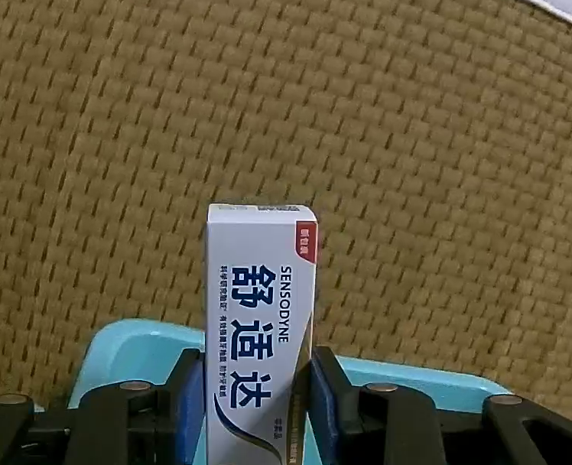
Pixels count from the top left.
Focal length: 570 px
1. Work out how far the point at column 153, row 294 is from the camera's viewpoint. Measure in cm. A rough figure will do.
36 centimeters
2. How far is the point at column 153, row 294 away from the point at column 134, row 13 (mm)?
177 millimeters
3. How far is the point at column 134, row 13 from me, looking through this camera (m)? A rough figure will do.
0.32 meters
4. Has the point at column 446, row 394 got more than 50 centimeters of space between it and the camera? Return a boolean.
false
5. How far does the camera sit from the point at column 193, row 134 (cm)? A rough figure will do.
34 centimeters
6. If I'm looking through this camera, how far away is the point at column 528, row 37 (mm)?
360 millimeters
